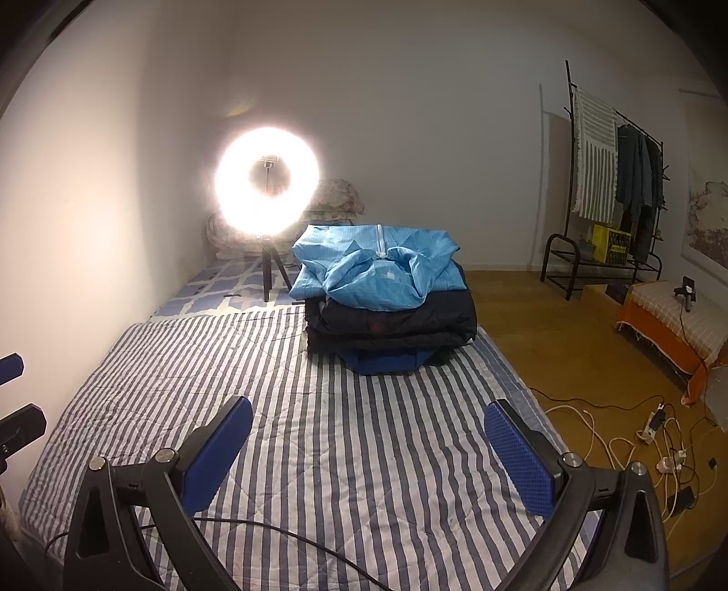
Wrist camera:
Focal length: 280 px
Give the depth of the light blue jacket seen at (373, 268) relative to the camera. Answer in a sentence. The range from the camera to the light blue jacket seen at (373, 268) is 44.4 centimetres.
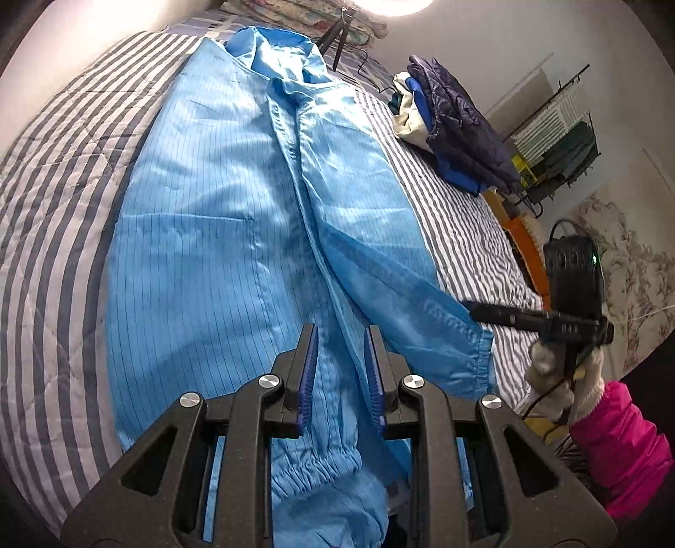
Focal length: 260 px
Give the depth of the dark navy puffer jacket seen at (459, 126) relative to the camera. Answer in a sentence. The range from the camera to the dark navy puffer jacket seen at (459, 126) is 37.7 centimetres.
